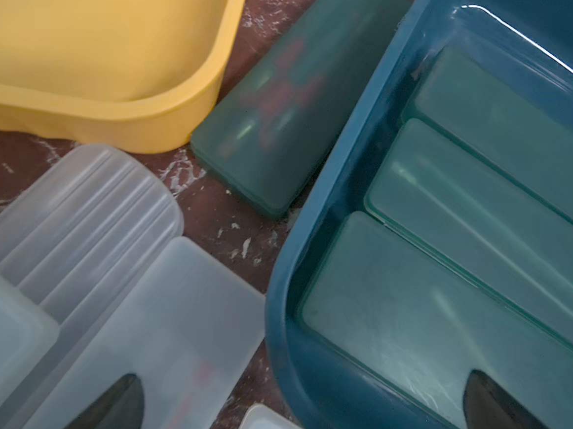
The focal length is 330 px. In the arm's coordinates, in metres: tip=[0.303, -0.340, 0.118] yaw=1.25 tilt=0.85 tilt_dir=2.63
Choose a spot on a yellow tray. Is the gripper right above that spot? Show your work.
Yellow tray: at (51, 20)
Going straight down, the gripper lands at: (284, 372)
Offset right in the picture: about -0.150 m
Offset up in the picture: about 0.195 m
Picture right, in the arm's axes = (cos(yaw), sin(yaw)) = (cos(1.25), sin(1.25)) = (0.315, 0.949)
Picture up, in the arm's axes = (-sin(yaw), cos(yaw)) = (-0.949, 0.315)
Move = offset right * picture right + offset up * picture up = -0.150 * (0.315, 0.949) + 0.195 * (-0.949, 0.315) = (-0.232, -0.081) m
Target = tip + move = (0.303, -0.340) + (-0.232, -0.081) = (0.071, -0.421) m
Length of the move = sqrt((-0.232)^2 + (-0.081)^2) = 0.246 m
Lined up (within 0.02 m)? 0.246 >= 0.02, so no
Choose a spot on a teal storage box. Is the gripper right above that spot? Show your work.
Teal storage box: at (462, 101)
Going straight down, the gripper lands at: (284, 372)
Offset right in the picture: about 0.130 m
Offset up in the picture: about 0.155 m
Picture right, in the arm's axes = (cos(yaw), sin(yaw)) = (cos(1.25), sin(1.25)) = (0.315, 0.949)
Picture up, in the arm's axes = (-sin(yaw), cos(yaw)) = (-0.949, 0.315)
Move = offset right * picture right + offset up * picture up = 0.130 * (0.315, 0.949) + 0.155 * (-0.949, 0.315) = (-0.106, 0.172) m
Target = tip + move = (0.303, -0.340) + (-0.106, 0.172) = (0.197, -0.168) m
Length of the move = sqrt((-0.106)^2 + 0.172^2) = 0.202 m
Lined up (within 0.02 m)? 0.202 >= 0.02, so no
